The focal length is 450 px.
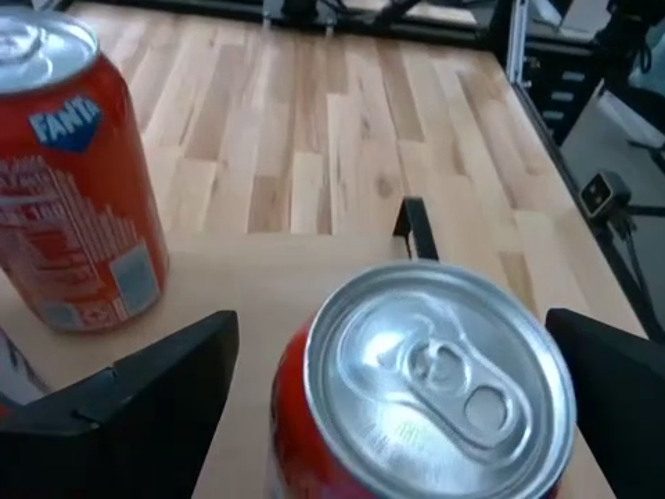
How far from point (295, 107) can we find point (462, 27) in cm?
43.7

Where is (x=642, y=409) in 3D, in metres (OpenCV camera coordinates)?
(0.053, 0.027, 0.073)

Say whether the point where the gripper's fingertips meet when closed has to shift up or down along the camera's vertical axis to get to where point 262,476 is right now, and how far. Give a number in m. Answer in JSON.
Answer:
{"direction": "down", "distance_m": 0.073}

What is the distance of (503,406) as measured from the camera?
0.245 feet

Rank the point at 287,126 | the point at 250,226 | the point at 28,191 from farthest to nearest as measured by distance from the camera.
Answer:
the point at 287,126
the point at 250,226
the point at 28,191

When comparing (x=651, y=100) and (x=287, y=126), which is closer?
(x=287, y=126)

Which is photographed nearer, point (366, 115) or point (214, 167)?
point (214, 167)

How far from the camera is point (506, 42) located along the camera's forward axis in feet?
2.621

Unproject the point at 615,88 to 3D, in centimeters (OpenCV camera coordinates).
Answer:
(171.3, -97.6, 261.1)

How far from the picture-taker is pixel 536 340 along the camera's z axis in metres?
0.084

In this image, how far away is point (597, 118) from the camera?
248.0 cm

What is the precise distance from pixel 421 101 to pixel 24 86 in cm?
61.8

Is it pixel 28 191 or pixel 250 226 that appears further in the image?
pixel 250 226

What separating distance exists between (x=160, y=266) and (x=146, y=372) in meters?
0.154

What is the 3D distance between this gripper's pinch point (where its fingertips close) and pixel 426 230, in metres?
0.141

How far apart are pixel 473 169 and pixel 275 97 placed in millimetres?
291

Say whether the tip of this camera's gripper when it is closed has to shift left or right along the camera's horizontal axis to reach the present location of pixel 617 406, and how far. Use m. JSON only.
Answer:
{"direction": "right", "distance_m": 0.037}

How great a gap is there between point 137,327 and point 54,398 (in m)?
0.165

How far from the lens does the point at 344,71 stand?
71.1cm

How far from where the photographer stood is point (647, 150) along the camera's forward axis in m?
2.320

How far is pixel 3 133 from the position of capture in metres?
0.135

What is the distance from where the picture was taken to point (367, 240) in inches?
10.86

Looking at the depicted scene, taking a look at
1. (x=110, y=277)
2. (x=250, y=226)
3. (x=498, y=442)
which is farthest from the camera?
(x=250, y=226)

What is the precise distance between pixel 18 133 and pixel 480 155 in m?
0.561

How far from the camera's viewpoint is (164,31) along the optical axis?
0.722 m

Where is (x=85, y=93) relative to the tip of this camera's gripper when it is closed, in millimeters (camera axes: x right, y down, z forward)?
(-93, -69, 36)

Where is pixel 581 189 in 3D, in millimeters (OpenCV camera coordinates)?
(337, -82, 589)
